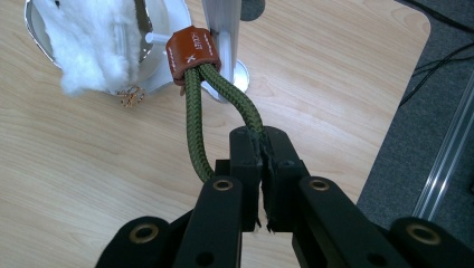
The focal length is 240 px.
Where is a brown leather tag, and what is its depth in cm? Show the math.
Position in the image: (191, 51)
Edge pixels: (169, 63), (212, 45)
Apparent size = √((212 − 169)² + (63 − 45)²) = 47 px
Physical size ≈ 2.4 cm
Depth = focal length × physical size / apparent size = 240 × 2.4 / 47 = 12.3 cm
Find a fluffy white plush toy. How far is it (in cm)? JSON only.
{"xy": [93, 31], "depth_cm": 18.3}
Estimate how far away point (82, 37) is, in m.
0.22
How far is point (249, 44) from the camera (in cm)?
32.9
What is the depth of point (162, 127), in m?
0.33
